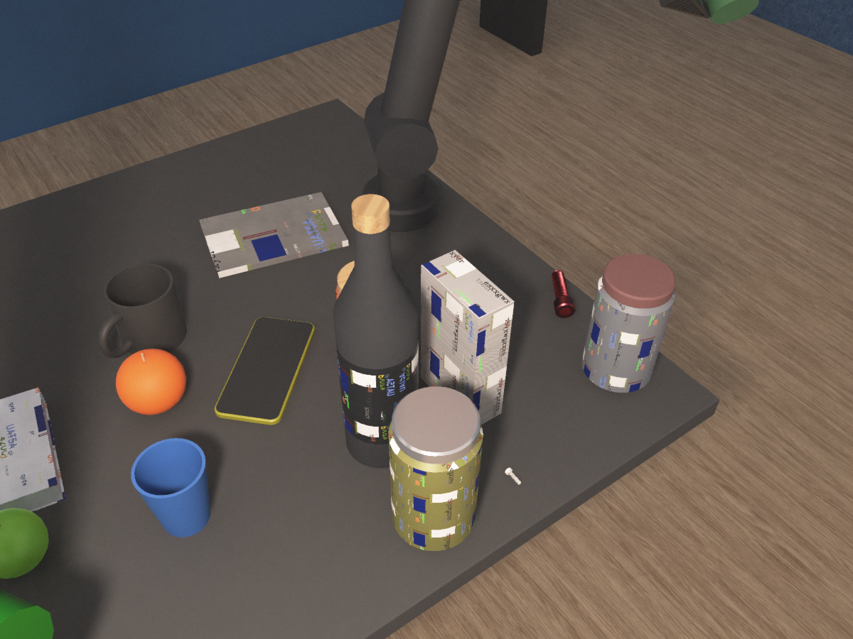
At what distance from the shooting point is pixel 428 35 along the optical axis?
0.928 metres

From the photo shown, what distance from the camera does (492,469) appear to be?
2.674 feet

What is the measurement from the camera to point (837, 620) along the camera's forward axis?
5.394ft

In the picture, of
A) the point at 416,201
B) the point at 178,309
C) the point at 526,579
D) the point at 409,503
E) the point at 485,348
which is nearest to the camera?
the point at 409,503

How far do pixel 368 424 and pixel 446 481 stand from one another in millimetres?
129

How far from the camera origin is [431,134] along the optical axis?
3.300ft

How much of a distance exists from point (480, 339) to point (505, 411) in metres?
0.145

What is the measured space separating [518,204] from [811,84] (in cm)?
152.8

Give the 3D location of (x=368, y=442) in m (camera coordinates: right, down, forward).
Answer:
(-0.057, 0.122, 0.788)

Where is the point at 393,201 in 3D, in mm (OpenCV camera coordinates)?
(-45, -160, 1086)

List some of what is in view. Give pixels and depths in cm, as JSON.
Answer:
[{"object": "jar", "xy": [628, 322], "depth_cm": 81.0}, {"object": "book", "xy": [271, 233], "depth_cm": 107.5}]

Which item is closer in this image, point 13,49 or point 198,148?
point 198,148

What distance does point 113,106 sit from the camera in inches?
122.34

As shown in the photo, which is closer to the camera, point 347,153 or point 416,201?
point 416,201

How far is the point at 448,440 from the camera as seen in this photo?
65.3cm

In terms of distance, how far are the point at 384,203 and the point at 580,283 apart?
182.2 centimetres

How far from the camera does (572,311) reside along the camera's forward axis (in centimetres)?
96.6

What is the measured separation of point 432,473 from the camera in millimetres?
656
